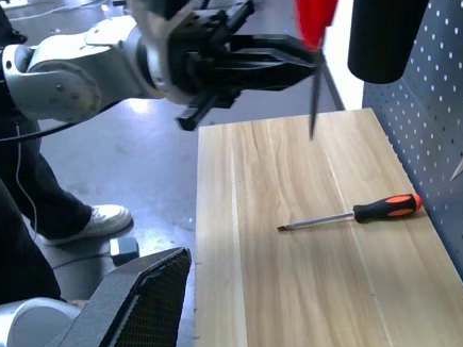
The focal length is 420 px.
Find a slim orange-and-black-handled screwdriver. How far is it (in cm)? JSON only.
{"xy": [393, 208], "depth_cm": 50.8}
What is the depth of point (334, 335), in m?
0.407
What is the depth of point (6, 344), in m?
0.360
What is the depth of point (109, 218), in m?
1.382
